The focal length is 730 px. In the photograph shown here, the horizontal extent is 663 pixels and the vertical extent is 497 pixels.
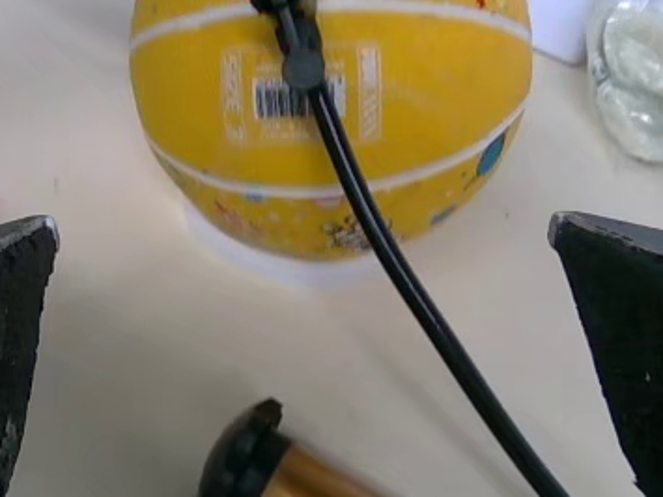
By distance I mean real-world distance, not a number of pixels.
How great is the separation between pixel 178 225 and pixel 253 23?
0.411ft

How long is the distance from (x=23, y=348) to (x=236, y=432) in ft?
0.513

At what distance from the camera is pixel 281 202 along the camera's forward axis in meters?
0.273

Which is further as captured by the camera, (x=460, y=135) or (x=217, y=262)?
(x=217, y=262)

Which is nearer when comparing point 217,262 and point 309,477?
point 309,477

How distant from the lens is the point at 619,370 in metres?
0.093

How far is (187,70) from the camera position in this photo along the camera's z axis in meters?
0.258

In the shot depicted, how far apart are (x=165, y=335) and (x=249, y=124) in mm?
96

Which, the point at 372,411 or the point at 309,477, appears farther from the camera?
the point at 372,411

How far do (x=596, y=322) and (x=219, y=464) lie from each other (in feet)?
0.525

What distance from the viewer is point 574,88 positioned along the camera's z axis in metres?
0.519

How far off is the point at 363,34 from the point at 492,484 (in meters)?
0.163

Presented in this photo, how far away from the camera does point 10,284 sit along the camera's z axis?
0.268 ft

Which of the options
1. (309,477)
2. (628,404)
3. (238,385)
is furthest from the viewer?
(238,385)

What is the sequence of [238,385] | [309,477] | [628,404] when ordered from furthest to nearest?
[238,385], [309,477], [628,404]

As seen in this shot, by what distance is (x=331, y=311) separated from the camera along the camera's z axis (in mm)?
321

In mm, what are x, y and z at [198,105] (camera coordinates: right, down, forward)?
(-48, -52, 260)

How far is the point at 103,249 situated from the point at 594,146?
1.003 ft

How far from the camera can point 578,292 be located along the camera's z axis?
10.3cm

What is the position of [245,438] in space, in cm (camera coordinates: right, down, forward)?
(-2.7, 5.9, 23.2)

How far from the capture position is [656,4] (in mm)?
450

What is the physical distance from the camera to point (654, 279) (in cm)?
8.4

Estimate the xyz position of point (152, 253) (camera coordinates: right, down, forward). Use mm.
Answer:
(-81, 2, 324)
